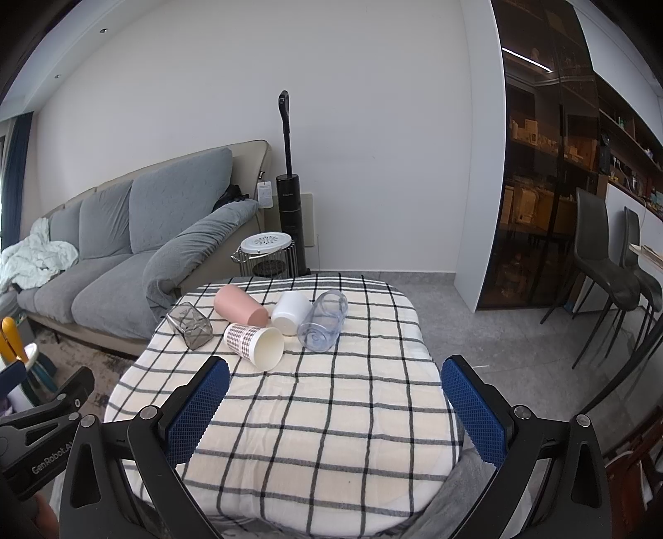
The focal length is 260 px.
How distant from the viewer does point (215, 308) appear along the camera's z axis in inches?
19.09

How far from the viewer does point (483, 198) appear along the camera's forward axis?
44.70 inches

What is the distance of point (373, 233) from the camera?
1.471 metres

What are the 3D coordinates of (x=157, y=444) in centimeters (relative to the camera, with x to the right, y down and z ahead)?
(-5.0, 4.5, 4.8)

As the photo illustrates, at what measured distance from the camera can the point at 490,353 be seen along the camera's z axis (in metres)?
1.025

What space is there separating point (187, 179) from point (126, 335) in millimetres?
813

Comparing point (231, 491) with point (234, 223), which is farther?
point (234, 223)

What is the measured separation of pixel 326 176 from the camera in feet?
4.313

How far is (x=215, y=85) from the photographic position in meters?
1.023

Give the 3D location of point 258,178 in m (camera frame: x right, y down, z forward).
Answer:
(-0.381, -0.529, 1.144)

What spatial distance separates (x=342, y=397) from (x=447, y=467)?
0.182 m

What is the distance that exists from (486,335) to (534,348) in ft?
0.979

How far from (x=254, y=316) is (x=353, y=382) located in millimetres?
214

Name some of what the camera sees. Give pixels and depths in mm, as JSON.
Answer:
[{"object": "checked white-and-black tablecloth", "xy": [332, 415], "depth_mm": 323}]

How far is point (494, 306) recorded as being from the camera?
1.294 meters

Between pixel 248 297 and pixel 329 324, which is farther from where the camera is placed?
pixel 248 297

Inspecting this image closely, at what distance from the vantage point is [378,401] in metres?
0.340

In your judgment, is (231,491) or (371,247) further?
(371,247)
